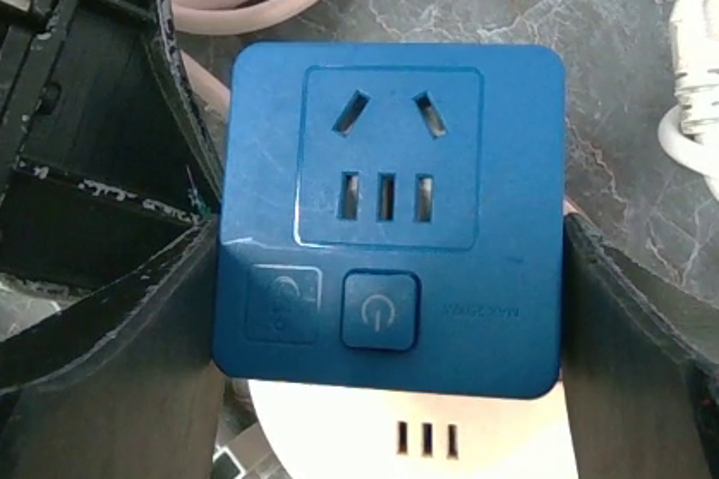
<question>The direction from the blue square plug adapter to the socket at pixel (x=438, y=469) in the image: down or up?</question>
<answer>down</answer>
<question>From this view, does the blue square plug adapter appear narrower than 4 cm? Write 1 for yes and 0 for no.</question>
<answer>0</answer>
